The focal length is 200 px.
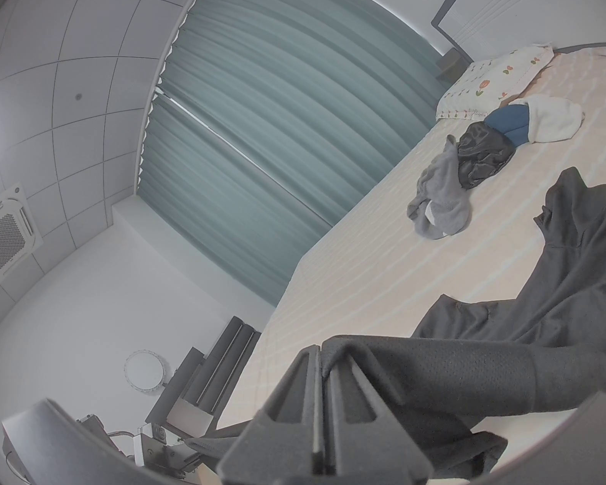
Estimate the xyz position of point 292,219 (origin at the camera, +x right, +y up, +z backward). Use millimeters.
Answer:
(-103, 233, -1988)

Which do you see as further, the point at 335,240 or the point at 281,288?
the point at 281,288

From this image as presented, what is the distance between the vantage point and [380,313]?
427 millimetres

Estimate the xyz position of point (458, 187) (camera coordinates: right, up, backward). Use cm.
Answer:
(37.6, 13.4, -38.6)

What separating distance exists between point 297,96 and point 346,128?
0.48m

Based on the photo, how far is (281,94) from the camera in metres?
1.39

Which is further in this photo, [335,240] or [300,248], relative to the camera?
[300,248]

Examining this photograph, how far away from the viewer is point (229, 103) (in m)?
1.52

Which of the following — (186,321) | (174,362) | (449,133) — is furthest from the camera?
(186,321)

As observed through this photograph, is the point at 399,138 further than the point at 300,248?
No

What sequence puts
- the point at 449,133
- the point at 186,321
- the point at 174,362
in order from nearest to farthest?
the point at 449,133 < the point at 174,362 < the point at 186,321

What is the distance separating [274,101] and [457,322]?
1826 mm

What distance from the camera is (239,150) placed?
5.754 ft

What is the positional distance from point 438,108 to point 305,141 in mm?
1034

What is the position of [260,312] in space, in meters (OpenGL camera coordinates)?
(-0.614, -0.993, -2.698)

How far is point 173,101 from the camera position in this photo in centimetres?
163.6

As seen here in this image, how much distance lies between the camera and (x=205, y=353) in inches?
87.65

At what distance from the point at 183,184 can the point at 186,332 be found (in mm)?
1859

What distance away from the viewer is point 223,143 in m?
1.75

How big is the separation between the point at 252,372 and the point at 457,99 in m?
1.61

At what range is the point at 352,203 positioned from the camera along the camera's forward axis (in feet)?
5.63

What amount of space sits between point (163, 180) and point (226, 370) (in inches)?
97.61

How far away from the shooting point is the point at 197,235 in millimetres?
2558
